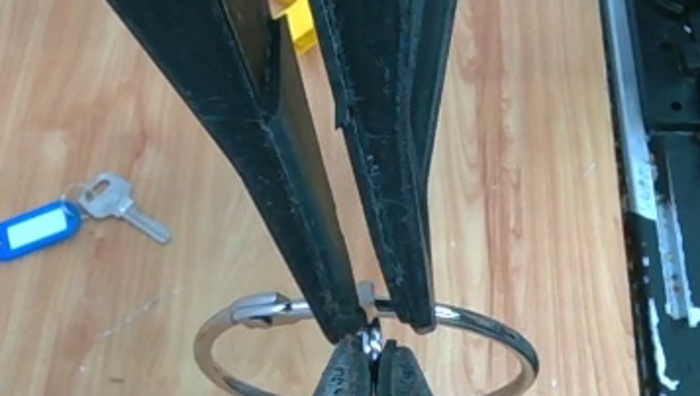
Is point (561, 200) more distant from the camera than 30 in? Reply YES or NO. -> NO
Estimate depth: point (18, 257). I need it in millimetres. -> I'd estimate 421 mm.
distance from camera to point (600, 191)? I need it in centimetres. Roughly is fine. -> The depth is 43 cm.
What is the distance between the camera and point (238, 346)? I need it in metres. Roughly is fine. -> Its depth is about 0.40 m.
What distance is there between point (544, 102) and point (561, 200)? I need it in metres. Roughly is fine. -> Straight line: 0.06 m.
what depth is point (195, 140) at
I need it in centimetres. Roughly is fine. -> Estimated at 45 cm.
